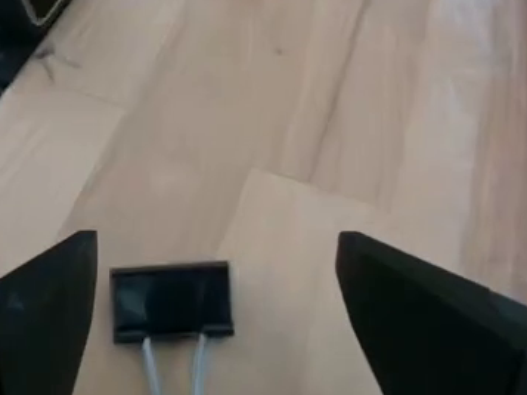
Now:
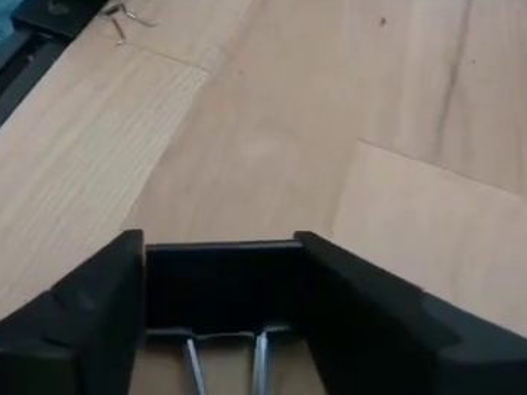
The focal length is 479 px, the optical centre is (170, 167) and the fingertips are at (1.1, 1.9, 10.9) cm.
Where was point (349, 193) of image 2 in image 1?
[238, 213]
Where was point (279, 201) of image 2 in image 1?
[182, 223]
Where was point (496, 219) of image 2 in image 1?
[355, 228]
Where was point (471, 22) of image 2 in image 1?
[357, 48]
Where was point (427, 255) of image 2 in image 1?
[300, 263]
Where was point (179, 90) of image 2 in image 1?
[100, 128]
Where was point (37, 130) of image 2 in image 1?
out of view
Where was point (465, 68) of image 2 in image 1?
[345, 93]
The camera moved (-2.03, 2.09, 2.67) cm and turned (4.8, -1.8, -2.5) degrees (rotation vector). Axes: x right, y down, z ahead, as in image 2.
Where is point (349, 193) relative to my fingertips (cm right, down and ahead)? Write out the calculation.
Same point in image 1: (238, 213)
Lens distortion: small
With the camera's turn undone = (238, 213) rotated by (-4.8, 1.8, 2.5) degrees = (251, 258)
Shift in x = 251 - 349 = -98 px
Pixels from centre = 251 - 170 = 81 px
Depth = (focal length * move right - pixels from centre * move ahead) / shift = (479 * (-2.03) - 81 * 2.67) / (-98) = (-972.37 - 216.27) / (-98) = -1188.64 / (-98) = 12.1 cm
Right of the camera = (x - centre x) * depth / focal length = (349 - 170) * 12.1 / 479 = 4.5 cm
Down from the camera = (y - centre y) * depth / focal length = (193 - 167) * 12.1 / 479 = 0.7 cm
Offset = (right, down, depth) - fingertips = (4.5, 0.7, 12.1) - (1.1, 1.9, 10.9) = (3.4, -1.2, 1.2) cm
Would the fingertips close on that exact spot? no
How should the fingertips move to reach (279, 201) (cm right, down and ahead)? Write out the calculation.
Same point in image 1: (182, 223)
Lens distortion: small
With the camera's turn undone = (182, 223) rotated by (-4.8, 1.8, 2.5) degrees = (194, 265)
Shift in x = 194 - 279 = -85 px
Pixels from centre = 194 - 170 = 24 px
Depth = (focal length * move right - pixels from centre * move ahead) / shift = (479 * (-2.03) - 24 * 2.67) / (-85) = (-972.37 - 64.08) / (-85) = -1036.45 / (-85) = 12.2 cm
Right of the camera = (x - centre x) * depth / focal length = (279 - 170) * 12.2 / 479 = 2.8 cm
Down from the camera = (y - centre y) * depth / focal length = (201 - 167) * 12.2 / 479 = 0.9 cm
Offset = (right, down, depth) - fingertips = (2.8, 0.9, 12.2) - (1.1, 1.9, 10.9) = (1.7, -1.0, 1.3) cm
Would the fingertips close on that exact spot? no
